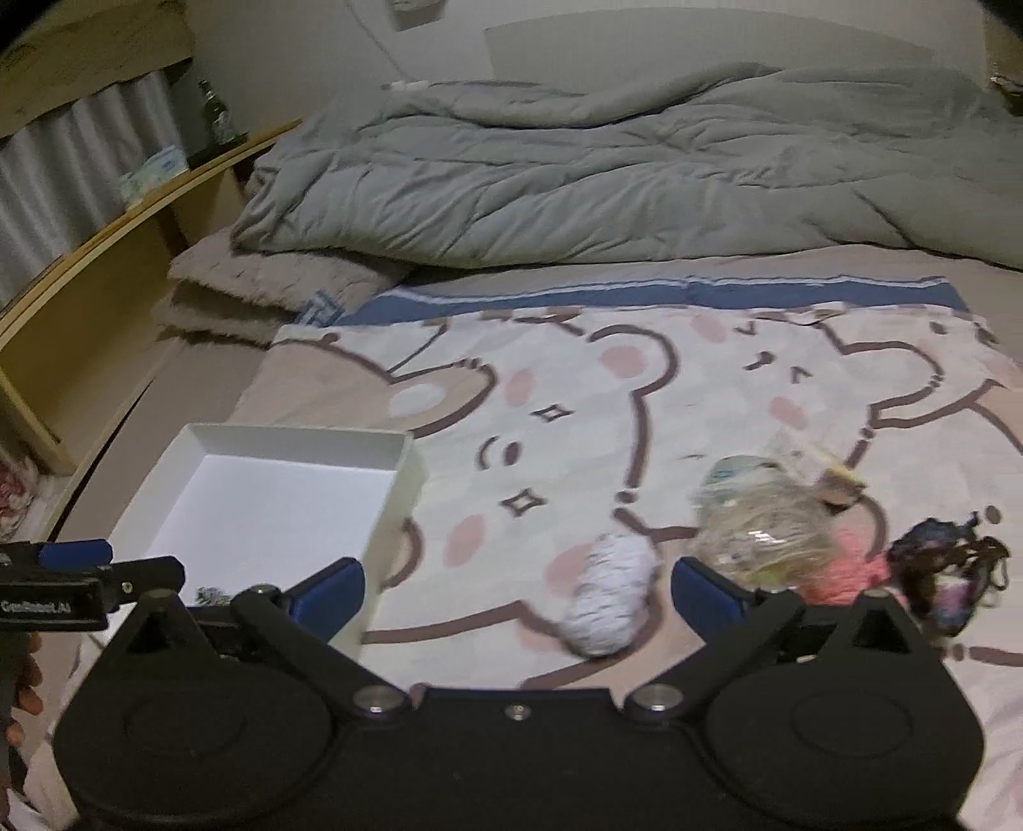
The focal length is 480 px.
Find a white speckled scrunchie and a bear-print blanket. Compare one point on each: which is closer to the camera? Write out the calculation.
White speckled scrunchie: at (608, 601), depth: about 26.4 cm
Bear-print blanket: at (575, 383), depth: about 45.6 cm
Compare the depths: 26.4 < 45.6
Closer: white speckled scrunchie
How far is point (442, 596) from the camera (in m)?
0.332
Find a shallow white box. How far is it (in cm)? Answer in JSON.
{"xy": [403, 472], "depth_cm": 37.9}
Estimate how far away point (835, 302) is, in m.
0.446
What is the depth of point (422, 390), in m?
0.507
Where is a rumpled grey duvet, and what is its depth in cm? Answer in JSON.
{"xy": [608, 160], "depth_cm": 66.9}
